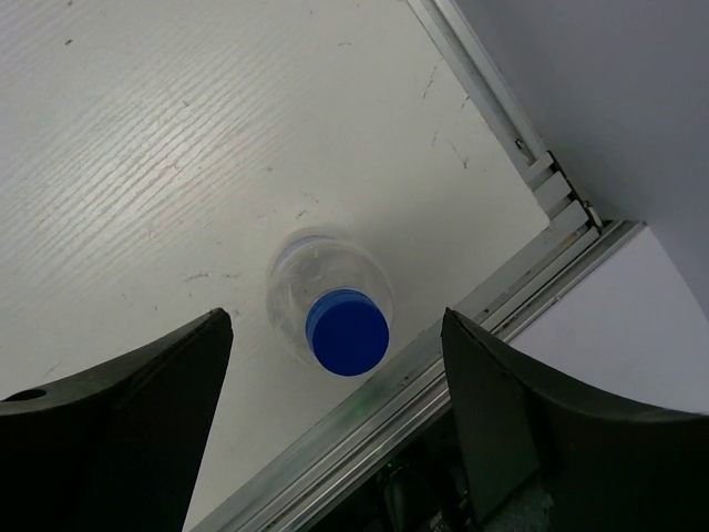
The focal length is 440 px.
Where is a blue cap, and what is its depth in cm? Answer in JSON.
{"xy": [348, 331], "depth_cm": 16.6}
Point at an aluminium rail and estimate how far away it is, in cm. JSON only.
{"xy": [412, 364], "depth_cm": 34.8}
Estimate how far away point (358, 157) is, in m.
0.305
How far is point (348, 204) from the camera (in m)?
0.309
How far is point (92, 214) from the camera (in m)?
0.278
